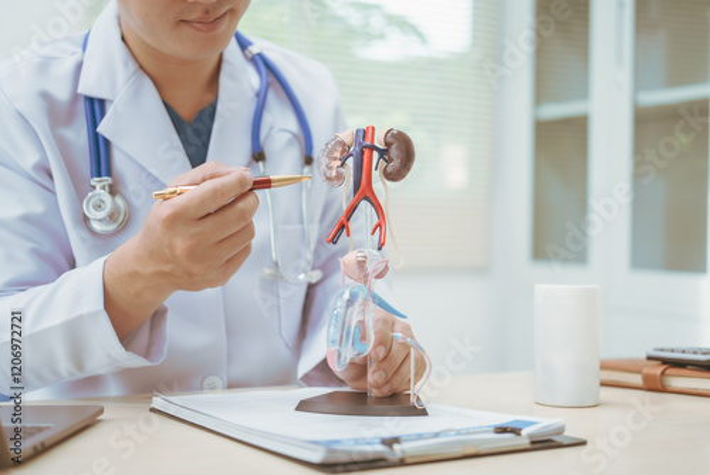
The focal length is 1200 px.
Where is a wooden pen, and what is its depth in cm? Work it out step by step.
Position in the image: (257, 185)
Edges: (154, 194), (310, 178)
Size in the image = sqrt((310 - 154)**2 + (194 - 178)**2) = 157 px
Physical size ~ 12.8 cm
Distance = focal length * physical size / size in the image = 1200 * 12.8 / 157 = 97.8 cm
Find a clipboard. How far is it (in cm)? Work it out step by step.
Position in the image: (351, 440)
Edges: (151, 410), (581, 444)
Size in the image = sqrt((581 - 151)**2 + (444 - 410)**2) = 431 px
Physical size ~ 31.9 cm
Distance = focal length * physical size / size in the image = 1200 * 31.9 / 431 = 88.8 cm
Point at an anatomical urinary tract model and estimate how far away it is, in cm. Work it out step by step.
Position in the image: (364, 260)
Edges: (364, 130), (369, 391)
Size in the image = sqrt((369 - 364)**2 + (391 - 130)**2) = 261 px
Physical size ~ 21.4 cm
Distance = focal length * physical size / size in the image = 1200 * 21.4 / 261 = 98.4 cm
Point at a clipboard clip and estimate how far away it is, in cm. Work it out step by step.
Position in the image: (453, 444)
Edges: (384, 445), (526, 437)
Size in the image = sqrt((526 - 384)**2 + (445 - 437)**2) = 142 px
Physical size ~ 10.1 cm
Distance = focal length * physical size / size in the image = 1200 * 10.1 / 142 = 85.4 cm
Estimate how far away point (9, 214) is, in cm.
115.0
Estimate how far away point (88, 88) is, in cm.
121.5
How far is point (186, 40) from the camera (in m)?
1.17
